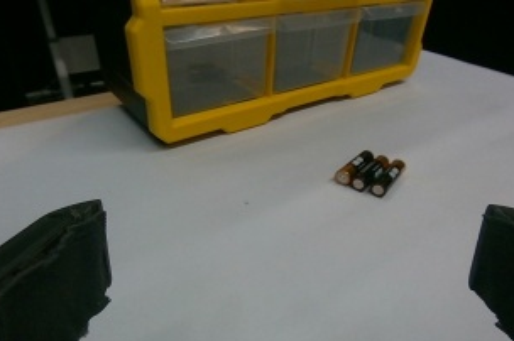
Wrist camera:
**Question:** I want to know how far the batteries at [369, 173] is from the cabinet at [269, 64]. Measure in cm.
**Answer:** Approx. 15.8 centimetres

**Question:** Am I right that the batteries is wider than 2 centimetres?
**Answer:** Yes

